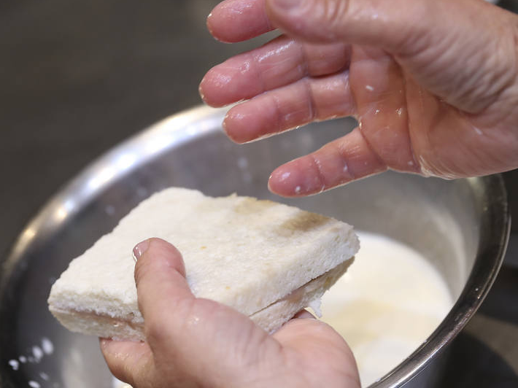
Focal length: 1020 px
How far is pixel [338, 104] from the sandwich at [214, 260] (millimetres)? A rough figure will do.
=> about 95 millimetres
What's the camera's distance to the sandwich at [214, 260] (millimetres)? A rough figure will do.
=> about 459 millimetres
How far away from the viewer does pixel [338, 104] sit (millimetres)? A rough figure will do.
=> about 479 millimetres
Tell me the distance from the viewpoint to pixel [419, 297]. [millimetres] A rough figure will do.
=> about 532 millimetres
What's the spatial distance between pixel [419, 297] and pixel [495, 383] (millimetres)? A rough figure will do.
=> about 59 millimetres
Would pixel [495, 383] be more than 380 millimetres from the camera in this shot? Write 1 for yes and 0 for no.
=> 1
